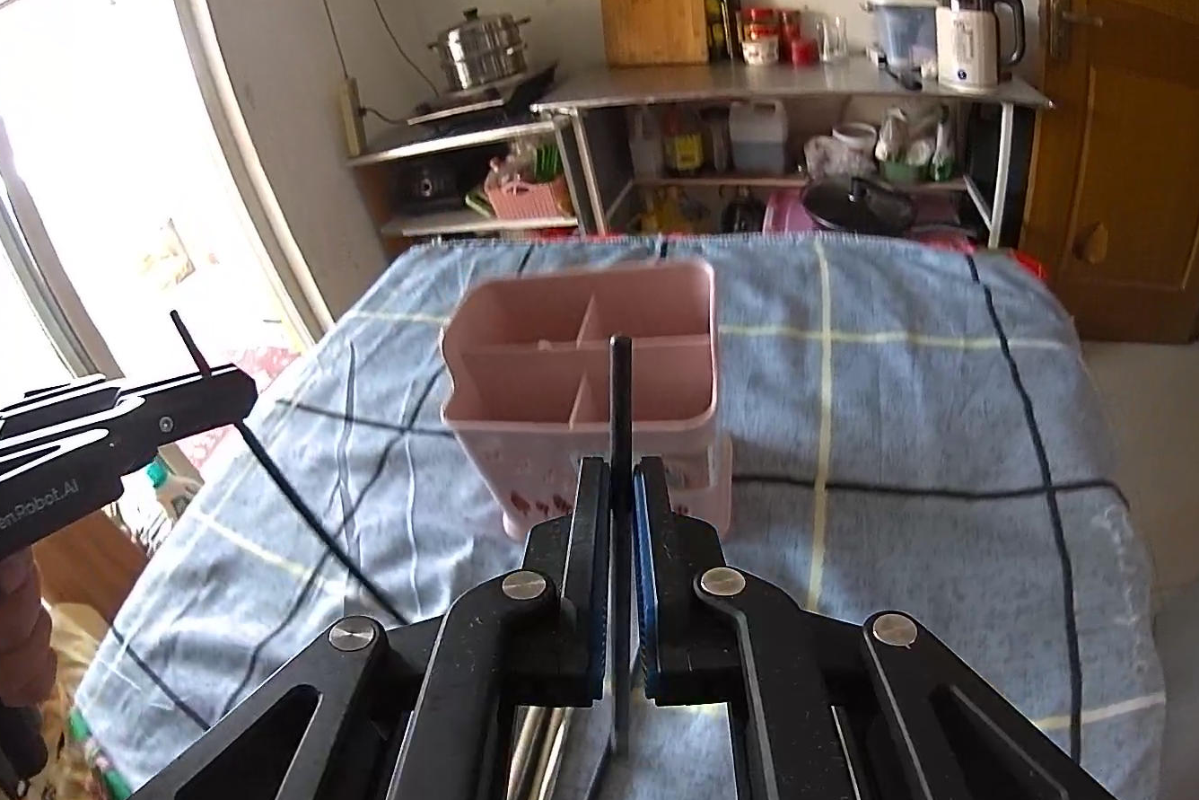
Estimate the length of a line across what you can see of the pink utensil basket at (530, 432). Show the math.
Physical size: about 15.2 cm
Opposite edges: (443, 419), (718, 395)
Apparent size = sqrt((718 - 443)^2 + (419 - 395)^2) = 276 px
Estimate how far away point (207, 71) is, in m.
1.03
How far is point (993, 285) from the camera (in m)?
0.44
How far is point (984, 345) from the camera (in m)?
0.39
